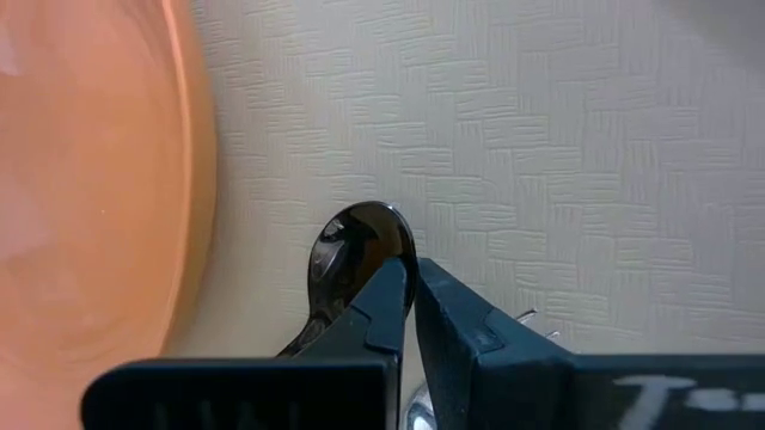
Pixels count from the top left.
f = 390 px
In which direction and by how much should the end effector translate sideways to align with the bowl at [341, 281] in cm? Roughly is fine.
2 centimeters to the left
Report the depth value at the bowl at [341, 281]. In cm, please. Roughly is fine.
12 centimeters
